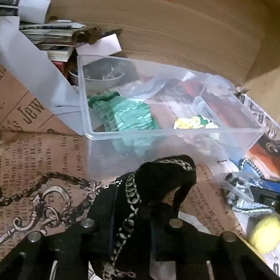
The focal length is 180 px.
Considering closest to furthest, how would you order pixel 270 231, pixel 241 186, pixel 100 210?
pixel 100 210
pixel 270 231
pixel 241 186

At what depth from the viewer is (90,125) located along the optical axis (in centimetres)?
12.8

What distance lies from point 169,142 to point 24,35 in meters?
0.217

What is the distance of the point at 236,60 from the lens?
41.9 centimetres

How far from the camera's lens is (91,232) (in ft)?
0.231

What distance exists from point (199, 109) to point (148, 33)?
0.195 metres

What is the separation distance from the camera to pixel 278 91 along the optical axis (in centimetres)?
36.7

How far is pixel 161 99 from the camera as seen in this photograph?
332 mm

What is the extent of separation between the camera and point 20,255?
0.048m

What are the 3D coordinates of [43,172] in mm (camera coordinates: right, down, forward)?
(-104, 34, 167)

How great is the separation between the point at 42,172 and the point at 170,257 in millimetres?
158

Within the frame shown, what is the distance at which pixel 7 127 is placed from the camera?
0.593 ft

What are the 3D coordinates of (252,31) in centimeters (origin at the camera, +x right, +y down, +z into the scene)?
(32.5, -31.1, 35.0)

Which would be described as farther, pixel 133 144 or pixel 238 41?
pixel 238 41

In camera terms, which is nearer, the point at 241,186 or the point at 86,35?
the point at 241,186

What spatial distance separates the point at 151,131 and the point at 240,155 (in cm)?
20.5

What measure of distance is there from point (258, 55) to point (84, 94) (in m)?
0.542

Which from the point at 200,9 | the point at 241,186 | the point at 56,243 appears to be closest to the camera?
the point at 56,243

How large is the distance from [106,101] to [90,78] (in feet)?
0.209

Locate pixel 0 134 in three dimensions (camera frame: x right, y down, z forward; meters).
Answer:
(-0.185, -0.009, 0.179)

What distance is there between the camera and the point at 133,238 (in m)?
0.077

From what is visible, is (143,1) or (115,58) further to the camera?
(143,1)

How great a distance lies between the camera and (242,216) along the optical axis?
0.605 feet
